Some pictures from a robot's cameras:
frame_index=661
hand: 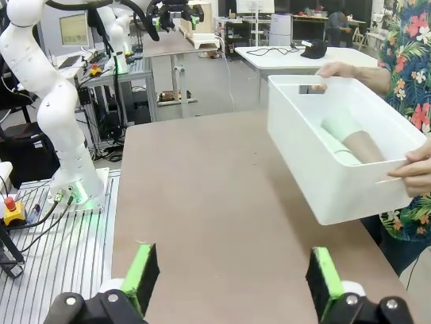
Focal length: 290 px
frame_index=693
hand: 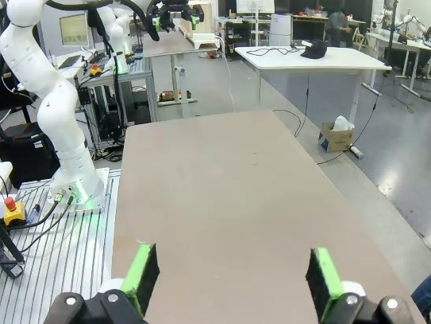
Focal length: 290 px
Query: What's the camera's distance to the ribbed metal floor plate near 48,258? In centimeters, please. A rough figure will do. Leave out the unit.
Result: 73
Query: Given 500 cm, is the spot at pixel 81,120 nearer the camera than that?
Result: yes
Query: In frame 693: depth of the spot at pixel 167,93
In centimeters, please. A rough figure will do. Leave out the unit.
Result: 329
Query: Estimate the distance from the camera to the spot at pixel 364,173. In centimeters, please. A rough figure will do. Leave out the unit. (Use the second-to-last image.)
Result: 40
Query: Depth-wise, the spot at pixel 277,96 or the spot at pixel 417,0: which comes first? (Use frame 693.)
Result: spot at pixel 277,96
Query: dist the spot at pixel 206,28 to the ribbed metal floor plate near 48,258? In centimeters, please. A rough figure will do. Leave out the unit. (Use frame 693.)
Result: 212
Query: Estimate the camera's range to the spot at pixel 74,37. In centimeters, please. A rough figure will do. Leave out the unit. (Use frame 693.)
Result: 257
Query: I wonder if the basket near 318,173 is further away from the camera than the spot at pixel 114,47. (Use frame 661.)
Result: no
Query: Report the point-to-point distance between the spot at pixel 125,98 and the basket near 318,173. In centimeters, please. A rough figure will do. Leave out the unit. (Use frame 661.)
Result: 235
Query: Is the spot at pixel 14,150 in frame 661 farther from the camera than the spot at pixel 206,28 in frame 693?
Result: no
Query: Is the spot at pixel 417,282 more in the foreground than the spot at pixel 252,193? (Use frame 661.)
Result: no
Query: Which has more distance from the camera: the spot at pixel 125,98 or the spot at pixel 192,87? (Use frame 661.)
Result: spot at pixel 192,87
